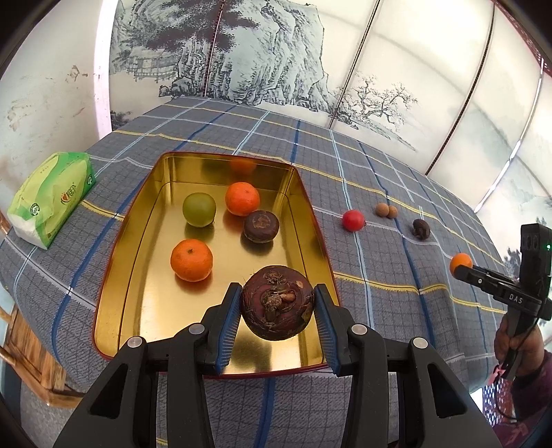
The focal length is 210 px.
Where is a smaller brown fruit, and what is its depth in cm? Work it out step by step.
Position in the image: (261, 226)
Edge pixels: (243, 226), (279, 228)
Size in the image = √((279 - 243)² + (228 - 226)²) = 36 px
Actual size ≈ 3.8 cm
Depth = focal length · actual size / size in the image = 210 · 3.8 / 36 = 22.2 cm
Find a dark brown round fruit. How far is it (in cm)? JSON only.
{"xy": [276, 302], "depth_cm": 10.3}
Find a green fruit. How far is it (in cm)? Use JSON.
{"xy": [198, 209], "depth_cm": 20.7}
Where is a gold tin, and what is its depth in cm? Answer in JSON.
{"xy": [121, 248], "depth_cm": 14.2}
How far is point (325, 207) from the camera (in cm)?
31.6
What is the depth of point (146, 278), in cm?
17.0
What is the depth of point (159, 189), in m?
0.235
